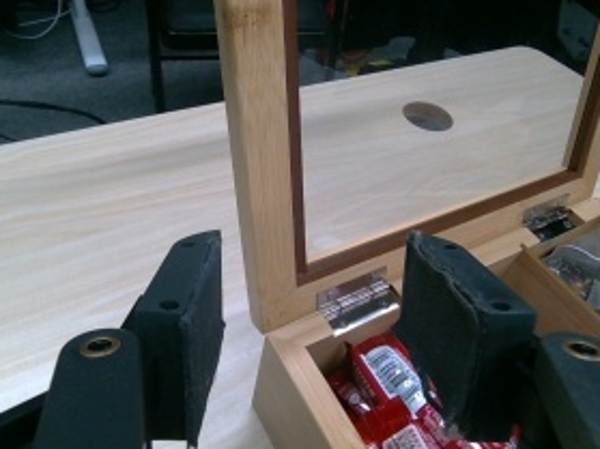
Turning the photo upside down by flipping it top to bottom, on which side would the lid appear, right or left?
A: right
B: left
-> A
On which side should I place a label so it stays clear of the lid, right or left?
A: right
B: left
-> B
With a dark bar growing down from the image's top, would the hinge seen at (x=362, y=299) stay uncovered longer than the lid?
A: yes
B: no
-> A
